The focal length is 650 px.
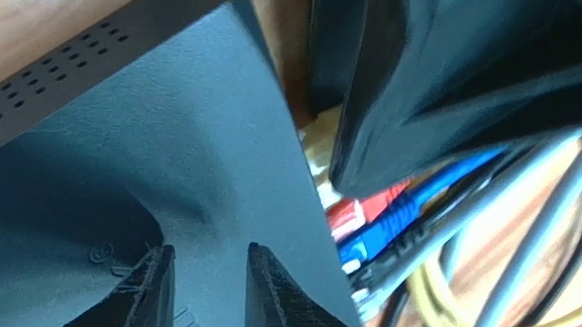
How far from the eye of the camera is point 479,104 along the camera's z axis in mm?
142

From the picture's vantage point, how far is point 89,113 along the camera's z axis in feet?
0.40

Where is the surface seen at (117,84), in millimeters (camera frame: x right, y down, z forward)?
(-34, -15, 123)

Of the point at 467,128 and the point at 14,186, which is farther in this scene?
the point at 467,128

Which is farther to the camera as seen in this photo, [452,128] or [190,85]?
[452,128]

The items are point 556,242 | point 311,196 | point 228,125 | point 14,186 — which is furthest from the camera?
point 556,242

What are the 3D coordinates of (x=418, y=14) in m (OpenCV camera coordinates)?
(0.022, -0.026, 0.118)

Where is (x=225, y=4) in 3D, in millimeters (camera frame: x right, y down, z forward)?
(-13, -31, 128)

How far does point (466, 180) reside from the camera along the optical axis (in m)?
0.24

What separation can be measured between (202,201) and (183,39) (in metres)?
0.04

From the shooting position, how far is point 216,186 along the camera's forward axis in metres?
0.15

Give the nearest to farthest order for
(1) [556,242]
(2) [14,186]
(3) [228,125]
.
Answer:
(2) [14,186], (3) [228,125], (1) [556,242]

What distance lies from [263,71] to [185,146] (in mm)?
23

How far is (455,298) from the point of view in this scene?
29.0 cm

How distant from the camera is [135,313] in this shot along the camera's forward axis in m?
0.10

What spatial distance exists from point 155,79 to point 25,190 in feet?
0.11

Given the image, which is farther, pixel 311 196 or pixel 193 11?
pixel 311 196

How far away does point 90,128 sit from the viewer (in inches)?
4.85

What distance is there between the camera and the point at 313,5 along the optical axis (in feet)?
0.52

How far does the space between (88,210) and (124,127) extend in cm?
2.0

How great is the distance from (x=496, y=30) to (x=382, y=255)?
4.31 inches

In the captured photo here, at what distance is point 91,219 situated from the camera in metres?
0.13

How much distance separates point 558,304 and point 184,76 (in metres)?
0.29
